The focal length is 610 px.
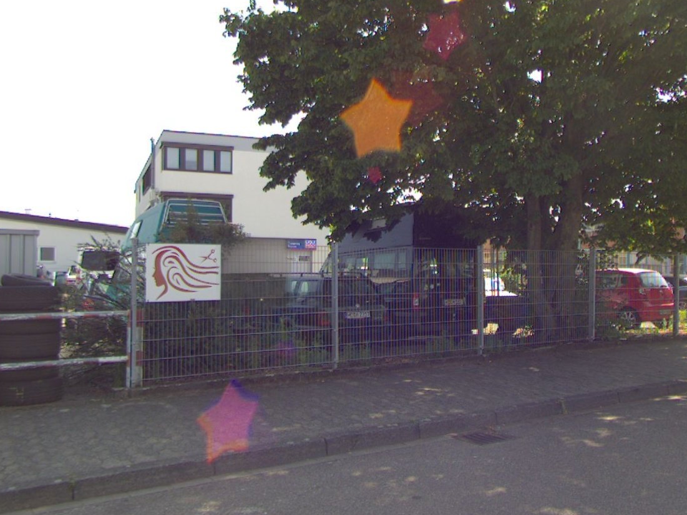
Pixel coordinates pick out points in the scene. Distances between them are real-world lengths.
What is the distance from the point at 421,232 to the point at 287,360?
4.45 m

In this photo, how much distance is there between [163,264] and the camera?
6.59 meters

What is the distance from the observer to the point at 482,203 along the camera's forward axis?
1195 cm

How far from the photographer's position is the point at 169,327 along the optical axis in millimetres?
6787

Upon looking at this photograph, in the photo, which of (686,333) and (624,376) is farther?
(686,333)

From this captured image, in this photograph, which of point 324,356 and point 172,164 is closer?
point 324,356

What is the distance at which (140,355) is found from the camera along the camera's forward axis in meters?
7.36

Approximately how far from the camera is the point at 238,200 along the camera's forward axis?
45738 mm

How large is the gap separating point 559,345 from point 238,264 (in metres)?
5.63

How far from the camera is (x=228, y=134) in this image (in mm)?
45468

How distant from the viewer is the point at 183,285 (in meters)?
6.72

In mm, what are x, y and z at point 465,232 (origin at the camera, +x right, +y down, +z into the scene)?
(2200, -432, 11168)

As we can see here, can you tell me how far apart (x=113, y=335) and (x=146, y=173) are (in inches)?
1973

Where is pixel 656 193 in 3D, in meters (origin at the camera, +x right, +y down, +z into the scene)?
(5.66, -1.11, 11.27)

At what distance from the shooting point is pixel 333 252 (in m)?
7.79

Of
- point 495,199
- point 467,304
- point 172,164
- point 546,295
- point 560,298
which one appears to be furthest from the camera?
point 172,164

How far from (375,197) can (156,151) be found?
128ft

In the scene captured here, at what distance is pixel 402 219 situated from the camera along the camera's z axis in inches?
472

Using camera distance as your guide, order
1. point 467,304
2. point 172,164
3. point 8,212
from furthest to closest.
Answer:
1. point 172,164
2. point 8,212
3. point 467,304

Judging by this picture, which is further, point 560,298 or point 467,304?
point 560,298

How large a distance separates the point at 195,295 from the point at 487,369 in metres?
3.85

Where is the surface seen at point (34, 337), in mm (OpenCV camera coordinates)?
(-3109, 774, 6112)

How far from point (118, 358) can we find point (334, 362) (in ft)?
8.78
